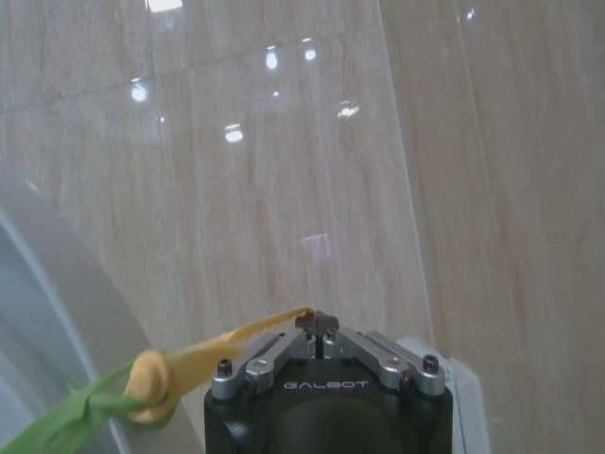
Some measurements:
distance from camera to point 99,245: 640 millimeters
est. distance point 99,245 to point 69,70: 307 millimeters
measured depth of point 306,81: 663 millimeters
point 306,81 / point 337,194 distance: 199 millimeters
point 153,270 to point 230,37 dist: 418 millimeters
